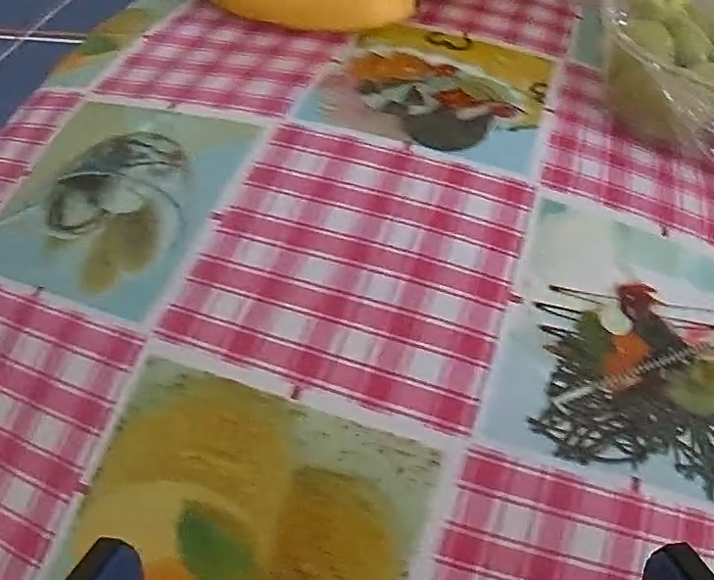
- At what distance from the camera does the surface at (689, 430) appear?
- 19.7 centimetres
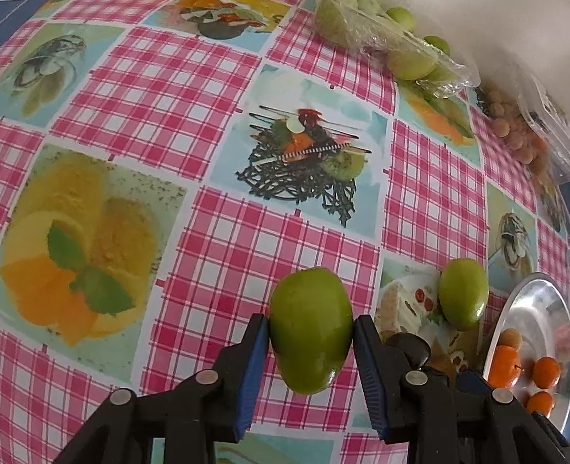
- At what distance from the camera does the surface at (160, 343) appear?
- 13.7 centimetres
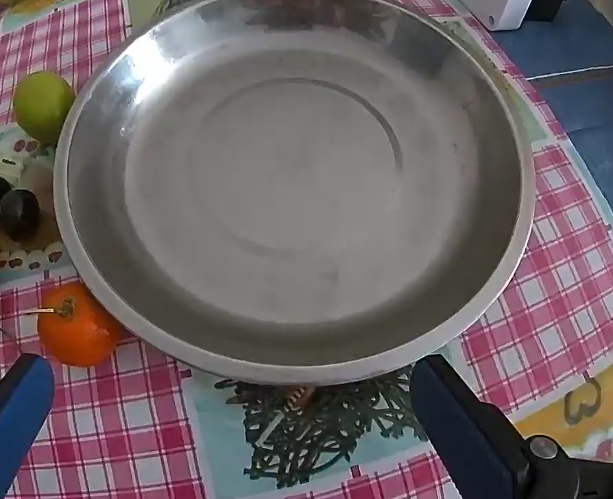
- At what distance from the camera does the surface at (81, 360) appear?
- 15.2 centimetres
